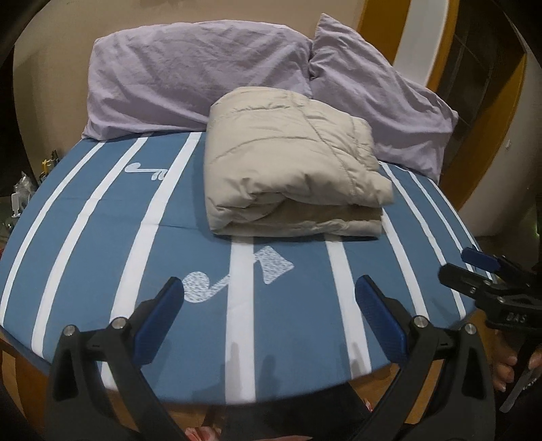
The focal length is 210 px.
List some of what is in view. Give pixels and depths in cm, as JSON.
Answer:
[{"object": "blue striped bed", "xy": [102, 217], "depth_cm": 23.4}, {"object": "beige quilted jacket", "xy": [288, 163], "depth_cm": 21.8}]

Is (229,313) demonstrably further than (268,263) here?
No

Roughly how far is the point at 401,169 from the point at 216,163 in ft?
1.917

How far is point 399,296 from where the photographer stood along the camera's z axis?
240mm

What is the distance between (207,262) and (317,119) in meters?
0.256

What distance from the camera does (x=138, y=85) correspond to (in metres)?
0.336

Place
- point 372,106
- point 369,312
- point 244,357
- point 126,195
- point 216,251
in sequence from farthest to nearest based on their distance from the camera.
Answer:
point 372,106 > point 126,195 > point 216,251 > point 244,357 > point 369,312

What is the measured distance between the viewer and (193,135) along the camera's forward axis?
44.2 cm

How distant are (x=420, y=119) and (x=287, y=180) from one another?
0.620 m

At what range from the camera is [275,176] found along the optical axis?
21.1 centimetres

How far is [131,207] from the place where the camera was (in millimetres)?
259

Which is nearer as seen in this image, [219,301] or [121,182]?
[219,301]

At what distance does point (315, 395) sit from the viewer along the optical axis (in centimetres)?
14.4

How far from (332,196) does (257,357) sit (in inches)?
7.77

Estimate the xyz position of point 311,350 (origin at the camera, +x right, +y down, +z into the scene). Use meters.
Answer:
(0.042, 0.131, 0.179)

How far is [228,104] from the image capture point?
302mm

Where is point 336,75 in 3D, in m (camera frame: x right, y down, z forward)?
(0.171, -0.374, 0.418)

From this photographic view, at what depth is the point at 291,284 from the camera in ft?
0.758
